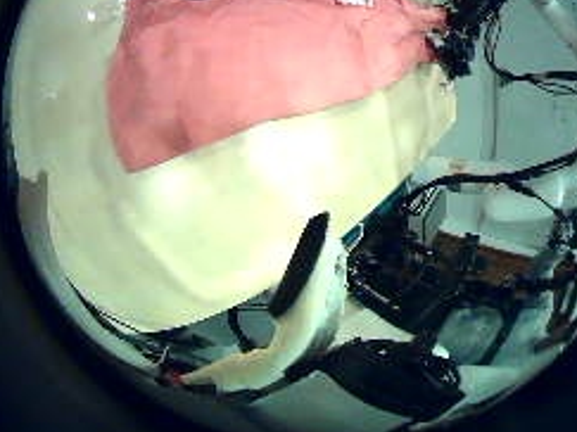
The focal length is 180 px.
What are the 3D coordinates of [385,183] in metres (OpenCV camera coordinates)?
(0.208, -0.055, 0.358)

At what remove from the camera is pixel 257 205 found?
0.248 metres

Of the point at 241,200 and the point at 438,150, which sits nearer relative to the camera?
the point at 241,200

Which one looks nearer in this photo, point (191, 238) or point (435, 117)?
point (191, 238)

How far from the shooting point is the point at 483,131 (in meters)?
0.629

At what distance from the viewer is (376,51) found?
0.177m

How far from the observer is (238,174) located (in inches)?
8.55

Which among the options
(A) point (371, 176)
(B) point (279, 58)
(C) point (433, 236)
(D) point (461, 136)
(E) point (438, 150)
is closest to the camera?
(B) point (279, 58)

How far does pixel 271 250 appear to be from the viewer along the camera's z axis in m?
0.295

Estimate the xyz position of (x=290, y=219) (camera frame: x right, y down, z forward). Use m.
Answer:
(0.003, 0.005, 0.282)

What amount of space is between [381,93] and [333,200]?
21.8 cm

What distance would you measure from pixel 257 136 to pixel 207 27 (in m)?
0.134

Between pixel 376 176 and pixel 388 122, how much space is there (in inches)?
4.51

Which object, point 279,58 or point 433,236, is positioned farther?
point 433,236

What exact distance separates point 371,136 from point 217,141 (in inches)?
10.05

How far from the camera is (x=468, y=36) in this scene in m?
0.110

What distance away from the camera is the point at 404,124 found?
1.019 ft

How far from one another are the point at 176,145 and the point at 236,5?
0.161 metres

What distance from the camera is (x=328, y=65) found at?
169 mm

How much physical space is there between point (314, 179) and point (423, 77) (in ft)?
1.352

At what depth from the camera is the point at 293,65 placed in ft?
0.508

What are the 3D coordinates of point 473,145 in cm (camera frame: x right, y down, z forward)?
(120.7, -29.5, 74.6)

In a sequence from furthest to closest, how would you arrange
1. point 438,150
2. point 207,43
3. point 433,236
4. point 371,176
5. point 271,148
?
point 433,236, point 438,150, point 371,176, point 271,148, point 207,43
